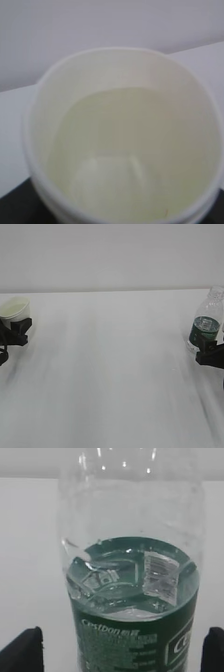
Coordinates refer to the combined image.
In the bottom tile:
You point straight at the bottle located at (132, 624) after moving 0.5 centimeters to the right and 0.4 centimeters up.
